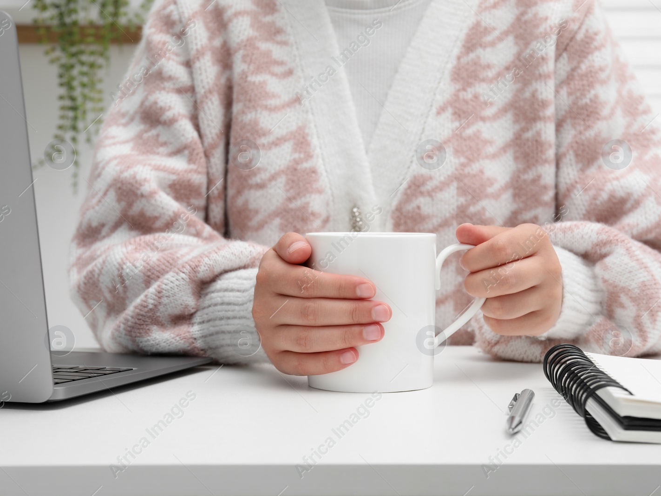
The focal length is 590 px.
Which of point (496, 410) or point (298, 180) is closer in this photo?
point (496, 410)

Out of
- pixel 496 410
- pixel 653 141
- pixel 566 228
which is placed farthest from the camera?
pixel 653 141

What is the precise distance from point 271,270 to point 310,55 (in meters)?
0.44

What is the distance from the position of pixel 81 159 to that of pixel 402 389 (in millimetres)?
1249

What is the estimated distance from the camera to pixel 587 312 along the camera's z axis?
62 cm

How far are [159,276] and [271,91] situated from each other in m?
0.33

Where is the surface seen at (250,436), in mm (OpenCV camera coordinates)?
(-51, 119, 377)

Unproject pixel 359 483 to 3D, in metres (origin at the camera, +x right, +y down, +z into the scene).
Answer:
(0.02, 0.13, 0.32)

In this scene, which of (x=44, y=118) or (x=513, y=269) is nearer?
(x=513, y=269)

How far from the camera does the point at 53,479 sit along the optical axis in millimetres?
324

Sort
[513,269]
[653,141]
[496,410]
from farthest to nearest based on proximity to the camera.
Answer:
[653,141]
[513,269]
[496,410]

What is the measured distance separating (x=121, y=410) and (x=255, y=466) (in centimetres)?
17

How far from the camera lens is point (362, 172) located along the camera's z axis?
2.66 feet

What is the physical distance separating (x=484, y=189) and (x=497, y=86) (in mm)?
151

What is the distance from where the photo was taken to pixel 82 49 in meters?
1.38

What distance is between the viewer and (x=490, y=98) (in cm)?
84

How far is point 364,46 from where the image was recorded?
879 mm

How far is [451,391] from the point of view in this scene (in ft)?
1.64

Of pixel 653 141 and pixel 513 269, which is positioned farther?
pixel 653 141

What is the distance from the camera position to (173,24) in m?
0.87

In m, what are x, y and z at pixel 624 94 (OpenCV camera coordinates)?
(0.41, -0.21, 0.82)

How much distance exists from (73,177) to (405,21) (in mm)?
992

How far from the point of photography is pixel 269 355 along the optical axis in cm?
57
